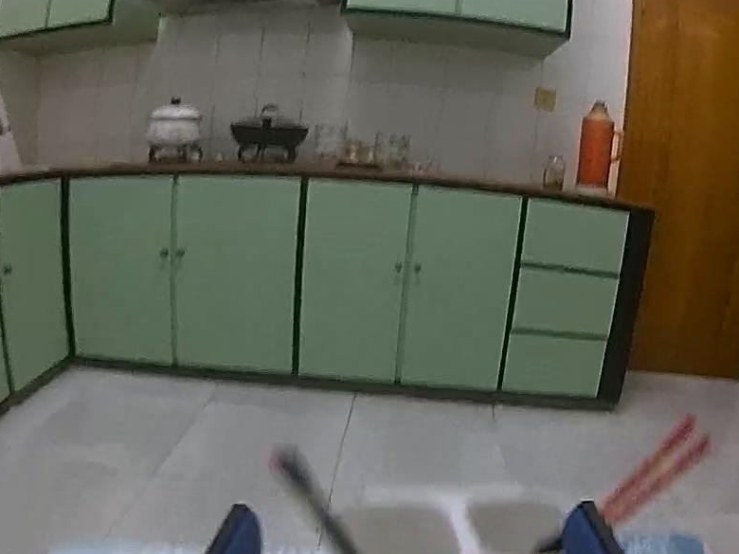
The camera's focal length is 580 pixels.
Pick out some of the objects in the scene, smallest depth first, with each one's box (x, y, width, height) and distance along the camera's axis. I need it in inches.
1. green cabinet: [67, 176, 107, 189], 73.8 in
2. green cabinet: [173, 175, 128, 198], 74.6 in
3. green cabinet: [399, 186, 123, 204], 75.0 in
4. green cabinet: [298, 179, 115, 204], 76.1 in

